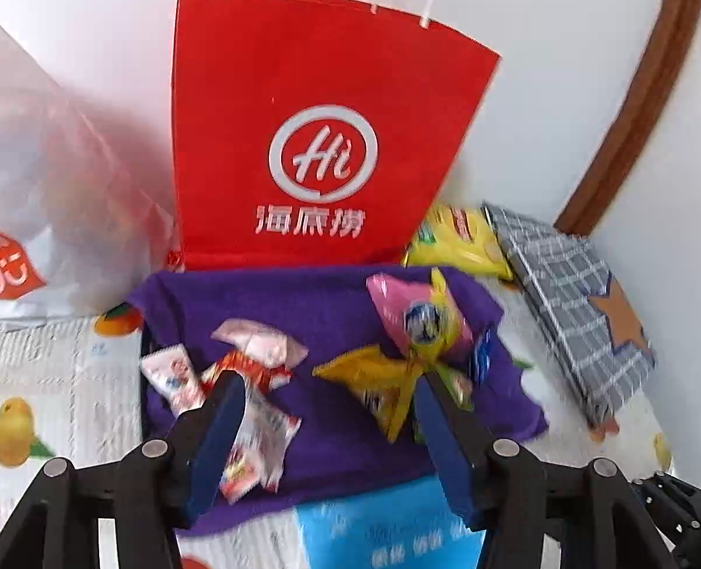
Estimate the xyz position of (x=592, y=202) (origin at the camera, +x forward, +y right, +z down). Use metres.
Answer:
(0.573, 0.478, -0.160)

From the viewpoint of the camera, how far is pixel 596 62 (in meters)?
0.378

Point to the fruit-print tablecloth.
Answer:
(21, 406)

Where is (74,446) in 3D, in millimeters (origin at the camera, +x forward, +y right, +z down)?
(198, -215, 128)

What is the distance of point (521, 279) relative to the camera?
43.9 cm

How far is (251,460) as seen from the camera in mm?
216

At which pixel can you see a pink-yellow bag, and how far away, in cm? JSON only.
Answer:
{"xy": [417, 319], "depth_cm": 31.3}

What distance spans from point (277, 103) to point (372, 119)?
7.0cm

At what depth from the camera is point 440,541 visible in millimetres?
182

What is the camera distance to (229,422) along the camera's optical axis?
94 millimetres

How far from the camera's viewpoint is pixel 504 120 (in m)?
0.432

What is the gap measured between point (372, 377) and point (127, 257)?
0.228 metres

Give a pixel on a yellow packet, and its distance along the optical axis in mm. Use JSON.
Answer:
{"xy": [377, 378], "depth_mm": 267}

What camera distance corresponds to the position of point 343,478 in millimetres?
249

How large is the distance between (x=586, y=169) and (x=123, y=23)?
2.448 ft

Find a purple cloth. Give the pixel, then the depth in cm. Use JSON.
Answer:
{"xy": [336, 302], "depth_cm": 36.2}

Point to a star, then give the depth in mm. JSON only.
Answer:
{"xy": [621, 318], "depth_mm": 471}

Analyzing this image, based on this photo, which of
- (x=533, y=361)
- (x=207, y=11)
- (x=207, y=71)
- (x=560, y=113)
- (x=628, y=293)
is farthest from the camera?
(x=628, y=293)

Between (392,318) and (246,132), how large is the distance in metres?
0.200

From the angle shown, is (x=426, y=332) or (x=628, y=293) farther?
(x=628, y=293)

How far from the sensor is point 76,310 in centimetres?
25.0

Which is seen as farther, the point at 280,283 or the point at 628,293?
the point at 628,293

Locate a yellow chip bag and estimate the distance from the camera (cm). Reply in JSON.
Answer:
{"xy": [459, 237], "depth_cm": 43.9}
